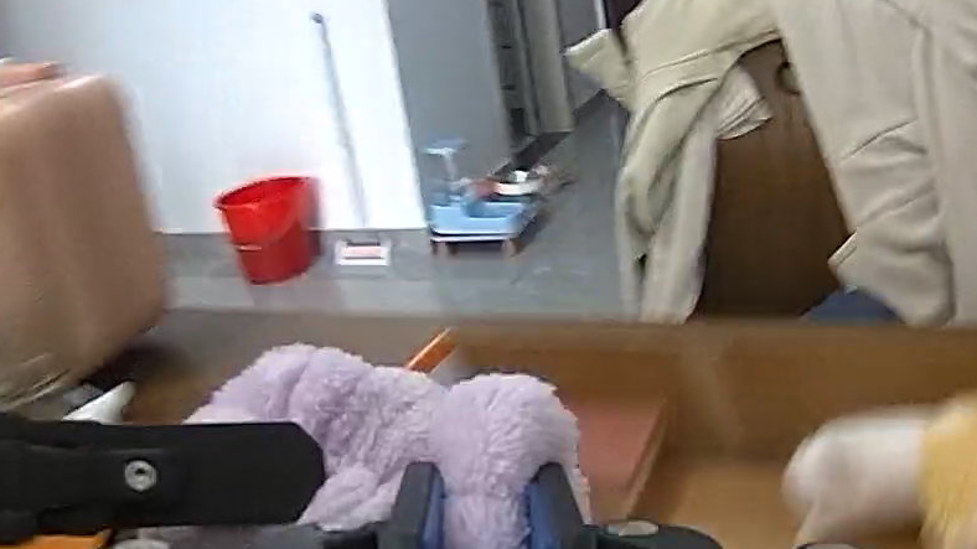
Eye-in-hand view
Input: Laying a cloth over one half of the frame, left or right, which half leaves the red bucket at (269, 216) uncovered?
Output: Right.
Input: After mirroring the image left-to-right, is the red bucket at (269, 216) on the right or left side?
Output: Right.
